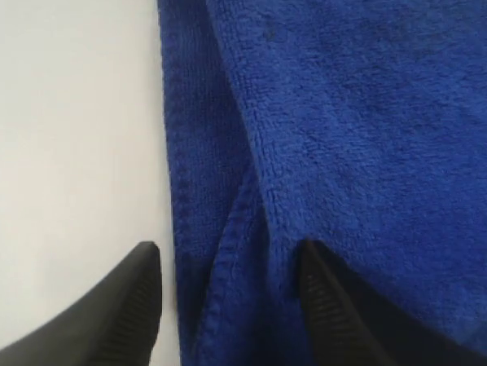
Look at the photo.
With depth held fixed, what translation aligns the gripper with the blue towel at 326,105?
3.0 cm right, 4.5 cm up.
Please estimate how far the blue towel at 326,105 lies ahead of the gripper tips along its pointing axis.
2.3 cm.
